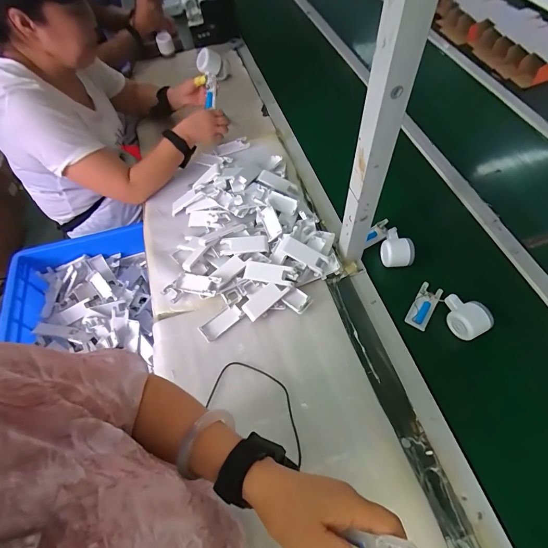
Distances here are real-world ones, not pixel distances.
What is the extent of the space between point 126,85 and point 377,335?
95.0cm

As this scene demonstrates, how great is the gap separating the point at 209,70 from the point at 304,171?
0.361m

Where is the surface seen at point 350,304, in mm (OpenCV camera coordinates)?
(155, 62, 651)

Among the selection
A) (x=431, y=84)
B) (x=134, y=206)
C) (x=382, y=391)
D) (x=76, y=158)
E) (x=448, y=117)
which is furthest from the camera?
(x=448, y=117)

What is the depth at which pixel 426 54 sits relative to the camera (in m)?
1.112

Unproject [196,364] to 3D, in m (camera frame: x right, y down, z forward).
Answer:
(-0.142, 0.166, 0.589)

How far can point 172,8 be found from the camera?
4.148 ft

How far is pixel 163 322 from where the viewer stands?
631 millimetres

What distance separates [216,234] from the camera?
68.6 centimetres

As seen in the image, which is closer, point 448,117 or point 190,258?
point 190,258

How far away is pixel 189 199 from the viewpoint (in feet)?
2.486

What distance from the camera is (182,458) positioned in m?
0.328

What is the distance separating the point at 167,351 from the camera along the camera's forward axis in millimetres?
603

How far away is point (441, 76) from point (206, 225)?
1086 mm

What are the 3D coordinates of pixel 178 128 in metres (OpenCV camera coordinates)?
(-0.237, -0.363, 0.804)

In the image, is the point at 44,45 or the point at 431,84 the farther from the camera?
the point at 431,84

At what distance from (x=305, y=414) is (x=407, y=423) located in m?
0.167

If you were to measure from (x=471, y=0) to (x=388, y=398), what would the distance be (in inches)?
58.10

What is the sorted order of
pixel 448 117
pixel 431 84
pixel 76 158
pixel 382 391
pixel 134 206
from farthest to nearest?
pixel 448 117 → pixel 431 84 → pixel 134 206 → pixel 76 158 → pixel 382 391

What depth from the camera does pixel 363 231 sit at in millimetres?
614

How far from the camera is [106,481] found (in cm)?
22.3

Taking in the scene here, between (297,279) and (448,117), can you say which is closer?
(297,279)

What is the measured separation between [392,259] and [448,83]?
38.67 inches
